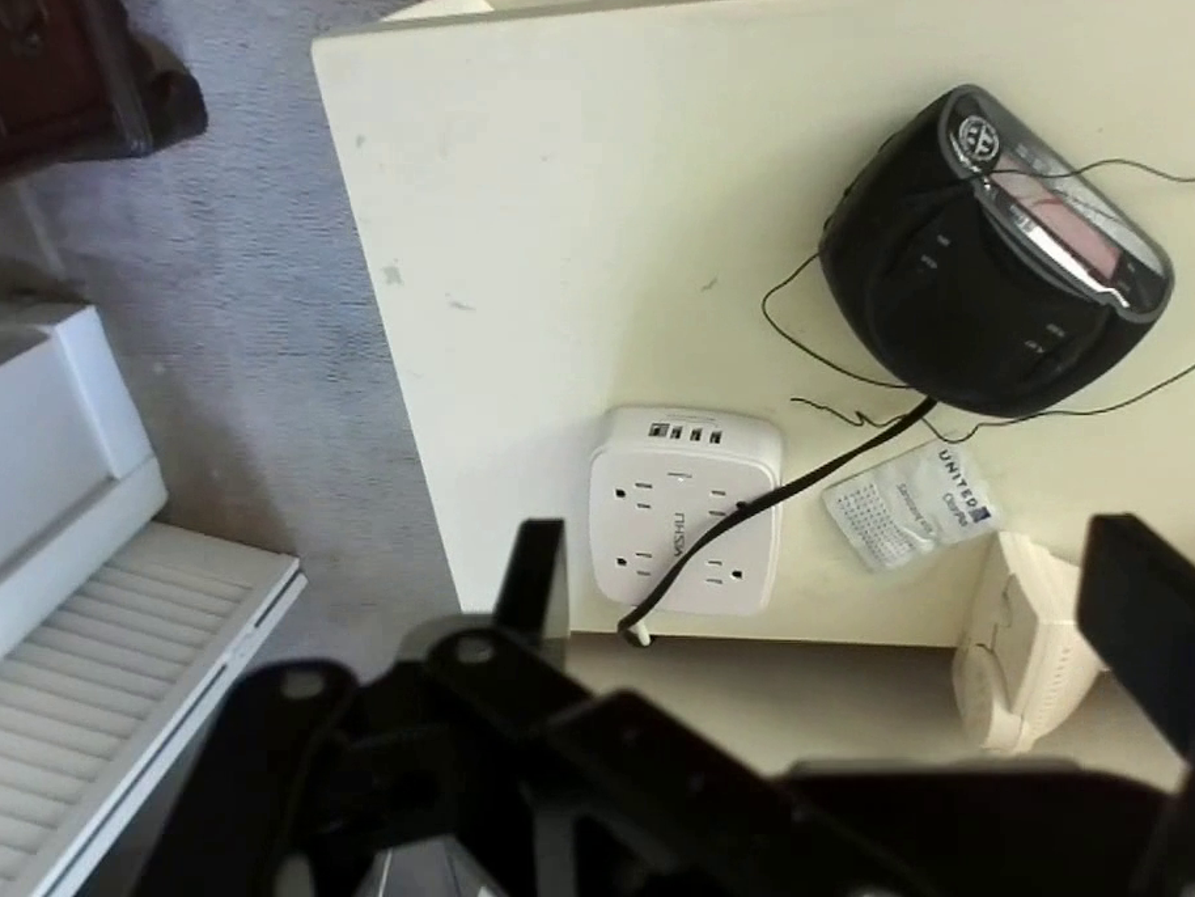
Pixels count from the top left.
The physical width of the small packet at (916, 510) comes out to eight centimetres.
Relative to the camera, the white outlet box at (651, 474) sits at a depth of forty-eight centimetres.
